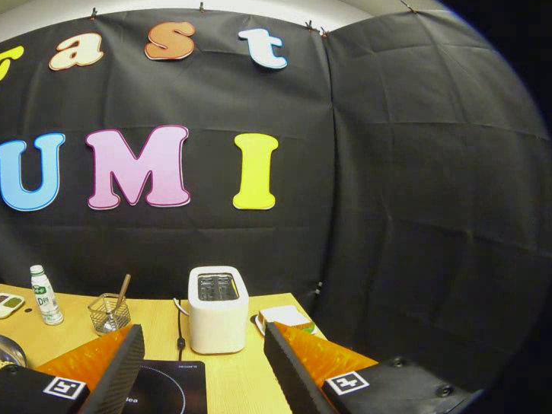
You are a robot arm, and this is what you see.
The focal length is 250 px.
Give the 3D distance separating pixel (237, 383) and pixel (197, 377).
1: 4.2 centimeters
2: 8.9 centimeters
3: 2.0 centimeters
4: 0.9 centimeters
2

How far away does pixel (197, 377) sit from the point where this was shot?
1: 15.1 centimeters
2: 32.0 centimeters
2

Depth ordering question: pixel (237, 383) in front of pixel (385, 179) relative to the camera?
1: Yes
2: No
1

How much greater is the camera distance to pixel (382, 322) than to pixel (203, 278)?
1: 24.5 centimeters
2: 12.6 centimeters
1

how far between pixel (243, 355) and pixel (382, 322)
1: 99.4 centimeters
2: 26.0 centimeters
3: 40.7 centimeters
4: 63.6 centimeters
4

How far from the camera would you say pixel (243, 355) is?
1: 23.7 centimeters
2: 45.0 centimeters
2

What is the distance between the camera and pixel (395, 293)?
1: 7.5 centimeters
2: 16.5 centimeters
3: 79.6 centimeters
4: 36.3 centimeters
3

